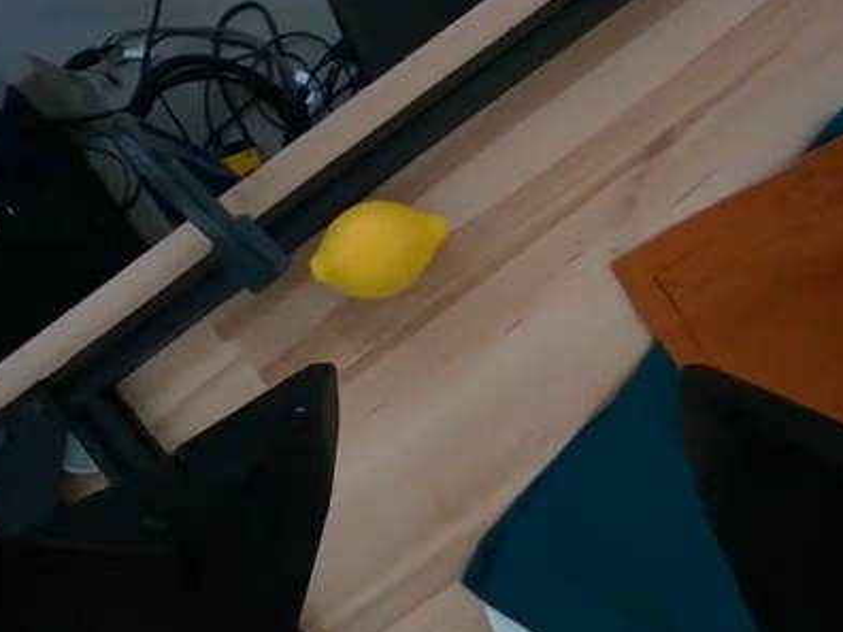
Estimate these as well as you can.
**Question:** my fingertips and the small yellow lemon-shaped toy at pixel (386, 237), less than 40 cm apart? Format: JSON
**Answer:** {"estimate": true}

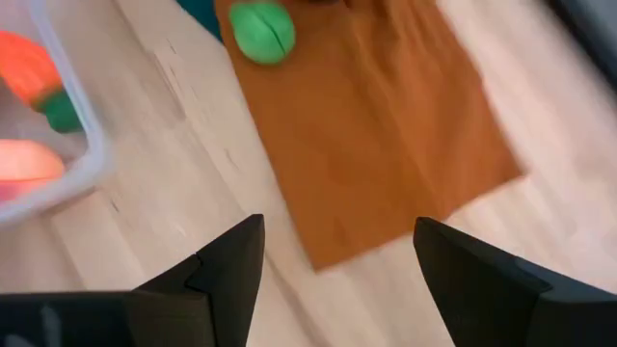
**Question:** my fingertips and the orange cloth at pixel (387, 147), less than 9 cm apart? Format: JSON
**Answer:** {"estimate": false}

